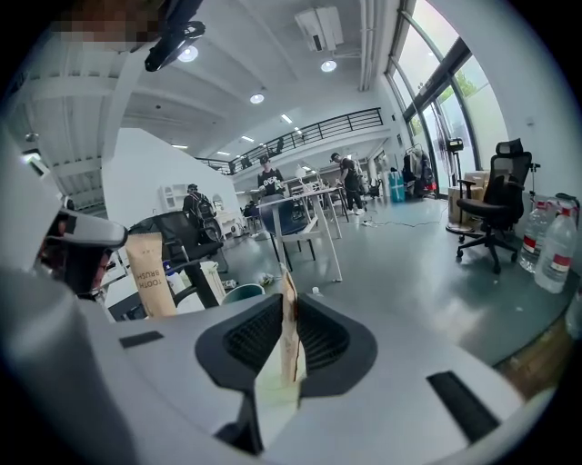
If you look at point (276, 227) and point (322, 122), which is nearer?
point (276, 227)

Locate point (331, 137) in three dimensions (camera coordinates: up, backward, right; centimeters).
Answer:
(354.6, -463.2, 160.0)

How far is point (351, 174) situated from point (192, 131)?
7.735 metres

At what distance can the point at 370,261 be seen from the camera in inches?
47.55

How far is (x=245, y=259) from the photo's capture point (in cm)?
203.5

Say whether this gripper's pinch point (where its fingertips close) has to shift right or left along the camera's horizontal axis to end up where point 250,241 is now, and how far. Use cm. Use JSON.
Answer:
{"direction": "left", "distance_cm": 90.2}

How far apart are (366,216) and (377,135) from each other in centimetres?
382.9

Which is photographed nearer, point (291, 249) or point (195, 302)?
point (195, 302)

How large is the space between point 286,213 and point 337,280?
0.934 metres

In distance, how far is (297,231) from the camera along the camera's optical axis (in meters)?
1.410

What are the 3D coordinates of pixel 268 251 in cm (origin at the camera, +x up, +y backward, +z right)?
(-34.7, -216.9, -33.9)

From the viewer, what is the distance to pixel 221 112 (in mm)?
4847

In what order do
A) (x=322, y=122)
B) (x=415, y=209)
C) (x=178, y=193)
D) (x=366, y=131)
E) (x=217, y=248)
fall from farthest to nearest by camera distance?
(x=322, y=122) > (x=366, y=131) > (x=178, y=193) > (x=415, y=209) > (x=217, y=248)

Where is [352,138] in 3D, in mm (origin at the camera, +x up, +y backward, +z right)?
(3441, -4404, 2357)

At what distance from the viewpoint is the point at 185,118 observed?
4.375 meters

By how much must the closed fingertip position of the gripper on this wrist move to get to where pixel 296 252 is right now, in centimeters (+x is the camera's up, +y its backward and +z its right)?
(-25.6, -175.2, 10.2)

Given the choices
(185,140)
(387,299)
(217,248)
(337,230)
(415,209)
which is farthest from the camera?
(185,140)

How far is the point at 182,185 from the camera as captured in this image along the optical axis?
307.0cm

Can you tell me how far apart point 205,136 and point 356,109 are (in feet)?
24.401

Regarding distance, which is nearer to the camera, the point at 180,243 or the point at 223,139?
the point at 180,243

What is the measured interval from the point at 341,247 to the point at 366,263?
0.488 meters

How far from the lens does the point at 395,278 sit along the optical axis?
2.897 ft

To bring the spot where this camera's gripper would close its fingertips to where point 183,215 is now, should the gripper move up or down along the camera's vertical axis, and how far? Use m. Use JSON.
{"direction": "up", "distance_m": 0.237}

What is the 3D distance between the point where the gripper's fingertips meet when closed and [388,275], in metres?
1.196

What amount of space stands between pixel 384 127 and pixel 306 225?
17.975 feet

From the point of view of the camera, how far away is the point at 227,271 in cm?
172.2

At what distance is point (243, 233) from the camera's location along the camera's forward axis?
4128 mm
